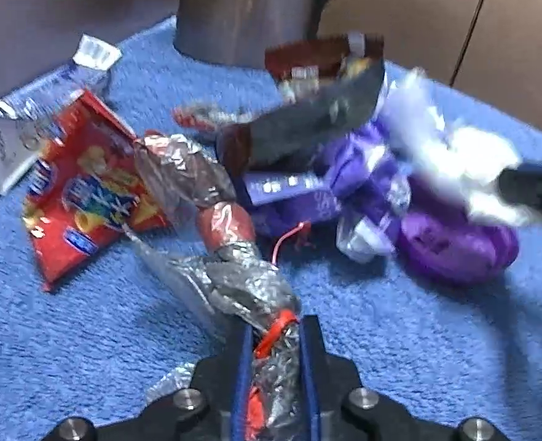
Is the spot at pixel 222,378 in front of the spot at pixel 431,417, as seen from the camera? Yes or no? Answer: yes
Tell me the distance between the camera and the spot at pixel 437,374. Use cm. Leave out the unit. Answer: 14
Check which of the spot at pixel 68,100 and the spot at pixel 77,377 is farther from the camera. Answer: spot at pixel 68,100
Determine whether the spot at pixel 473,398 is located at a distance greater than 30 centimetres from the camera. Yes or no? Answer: no
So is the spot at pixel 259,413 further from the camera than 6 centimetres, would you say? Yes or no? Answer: yes
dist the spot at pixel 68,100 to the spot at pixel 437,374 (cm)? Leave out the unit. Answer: 27
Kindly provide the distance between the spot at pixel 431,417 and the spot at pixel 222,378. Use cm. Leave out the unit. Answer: 10
